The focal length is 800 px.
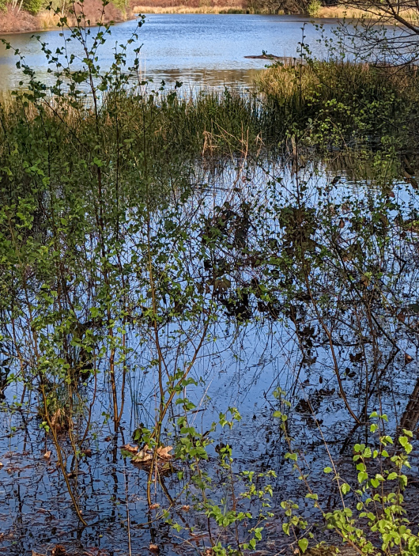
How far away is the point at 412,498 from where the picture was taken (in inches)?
145

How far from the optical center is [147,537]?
3.57 m

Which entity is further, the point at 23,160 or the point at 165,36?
the point at 165,36

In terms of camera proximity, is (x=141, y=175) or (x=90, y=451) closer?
(x=90, y=451)

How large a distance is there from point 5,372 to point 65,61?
2766 centimetres

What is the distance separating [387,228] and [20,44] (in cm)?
3546

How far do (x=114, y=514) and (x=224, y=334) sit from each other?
7.50 ft

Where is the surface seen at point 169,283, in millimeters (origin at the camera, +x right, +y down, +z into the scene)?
(-265, 35, 5290)

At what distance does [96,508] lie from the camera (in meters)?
3.77

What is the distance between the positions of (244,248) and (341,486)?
4.02 meters

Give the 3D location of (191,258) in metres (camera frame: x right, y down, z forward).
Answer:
(-0.15, -0.17, 6.67)

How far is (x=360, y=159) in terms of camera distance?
10.7m

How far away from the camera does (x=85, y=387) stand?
4983mm

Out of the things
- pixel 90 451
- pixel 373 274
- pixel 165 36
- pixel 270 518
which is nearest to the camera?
pixel 270 518

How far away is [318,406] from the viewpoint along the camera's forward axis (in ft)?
15.7

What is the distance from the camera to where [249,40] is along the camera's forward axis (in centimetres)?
3907

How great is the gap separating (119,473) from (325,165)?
7436 millimetres

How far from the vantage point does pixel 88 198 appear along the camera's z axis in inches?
224

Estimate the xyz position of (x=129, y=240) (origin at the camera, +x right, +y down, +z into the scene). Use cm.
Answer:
(-79, -37, 778)

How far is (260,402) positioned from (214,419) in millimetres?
364

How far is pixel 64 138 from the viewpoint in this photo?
8630 mm

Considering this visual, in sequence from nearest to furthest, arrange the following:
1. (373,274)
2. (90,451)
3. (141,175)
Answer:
1. (90,451)
2. (373,274)
3. (141,175)

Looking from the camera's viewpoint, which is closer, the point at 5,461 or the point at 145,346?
the point at 5,461
